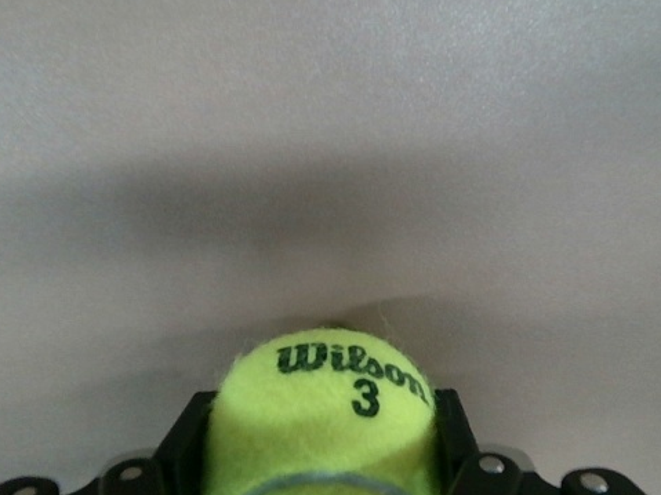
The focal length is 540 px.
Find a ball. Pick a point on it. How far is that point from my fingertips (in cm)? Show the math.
Where the fingertips would meet: pixel (325, 412), depth ≈ 16.4 cm
Ball: pixel (324, 415), depth ≈ 12.2 cm
Ahead = object depth - fingertip depth = 12.2 - 16.4 = -4.2 cm
Right of the fingertips ≈ 0.3 cm
Down from the fingertips ≈ -1.4 cm
Straight-line distance = √(ahead² + right² + down²) = √((-4.2)² + 0.3² + (-1.4)²) = 4.4 cm
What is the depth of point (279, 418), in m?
0.123
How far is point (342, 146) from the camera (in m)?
0.159
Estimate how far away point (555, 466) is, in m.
0.182
